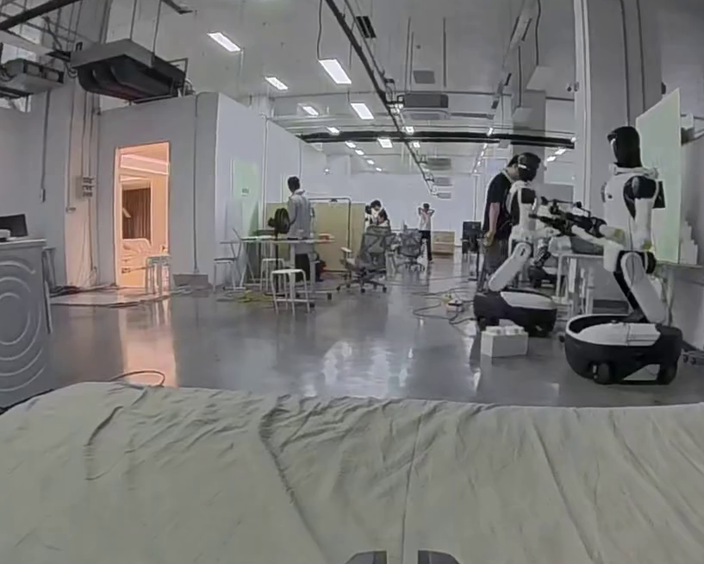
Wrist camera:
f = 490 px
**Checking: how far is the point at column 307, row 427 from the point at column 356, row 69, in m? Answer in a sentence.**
The actual distance between the point at column 307, row 427 and the point at column 356, row 69 is close to 7.856 m.

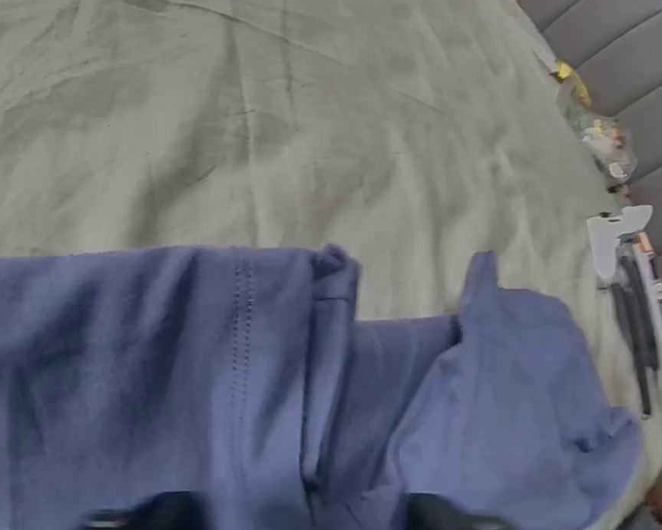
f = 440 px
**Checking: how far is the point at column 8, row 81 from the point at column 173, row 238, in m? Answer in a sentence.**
The actual distance between the point at column 8, row 81 and the point at column 173, row 238 is close to 0.100 m.

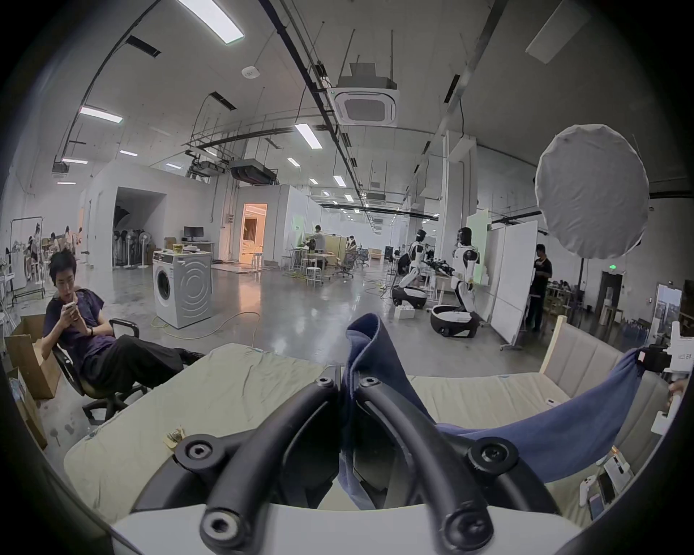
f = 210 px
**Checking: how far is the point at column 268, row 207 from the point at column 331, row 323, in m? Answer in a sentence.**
The actual distance between the point at column 268, row 207 and the point at column 331, row 323 is close to 5.661 m.

